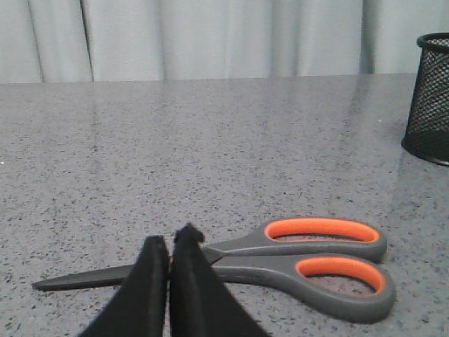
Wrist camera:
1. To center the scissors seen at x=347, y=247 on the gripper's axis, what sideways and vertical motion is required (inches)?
right by 4.0 inches and down by 2.7 inches
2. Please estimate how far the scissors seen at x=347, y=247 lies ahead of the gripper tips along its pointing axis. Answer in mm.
111 millimetres
